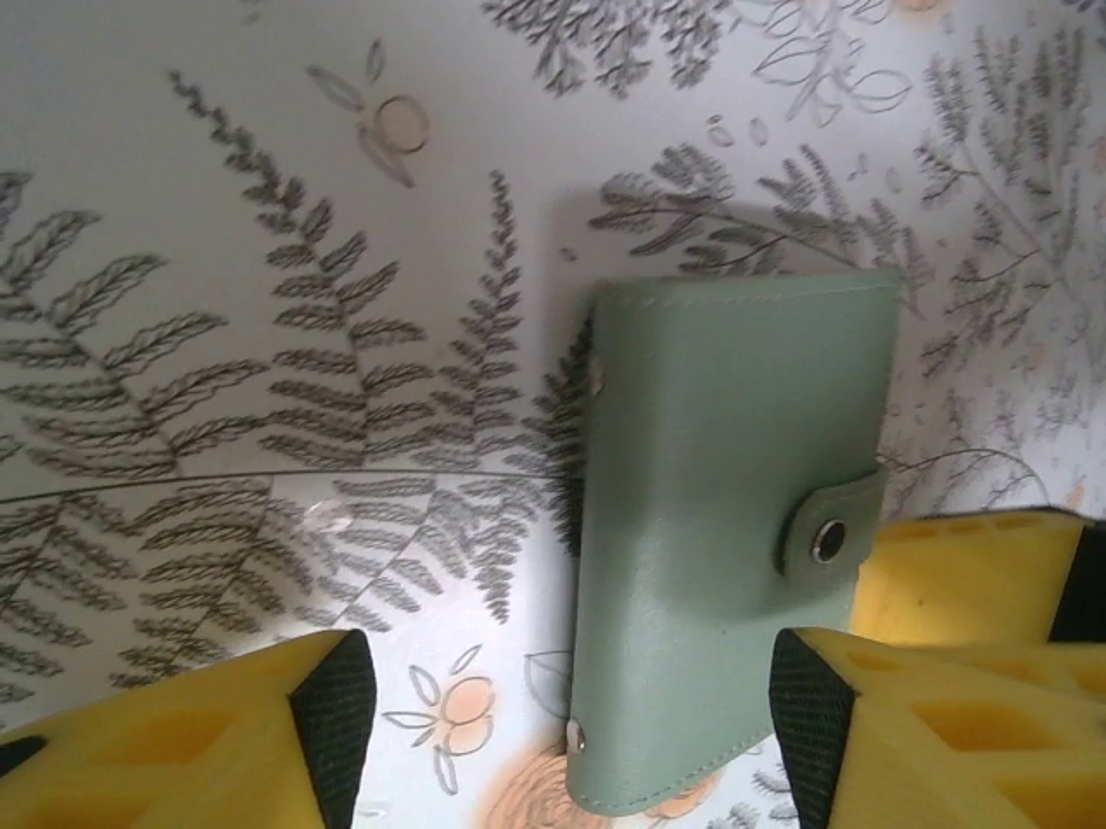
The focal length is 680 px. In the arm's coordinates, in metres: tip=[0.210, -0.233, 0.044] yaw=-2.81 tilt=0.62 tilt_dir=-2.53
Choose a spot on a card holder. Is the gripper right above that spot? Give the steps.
Card holder: at (735, 482)
Spot straight below the gripper: (469, 570)
Gap right in the image ≈ 0.043 m
Gap up in the image ≈ 0.013 m
Image right, in the arm's axes = (cos(yaw), sin(yaw)) = (cos(-2.81), sin(-2.81)) = (-0.946, -0.326)
Image up, in the arm's axes = (-sin(yaw), cos(yaw)) = (0.326, -0.946)
Move = gap right × image right + gap up × image up = 0.043 × (-0.946, -0.326) + 0.013 × (0.326, -0.946) = (-0.036, -0.026) m
New position = tip + move = (0.210, -0.233) + (-0.036, -0.026) = (0.174, -0.259) m
Distance to move = √((-0.036)² + (-0.026)²) = 0.044 m
Lined up (within 0.02 m)? 0.044 ≥ 0.02, so no
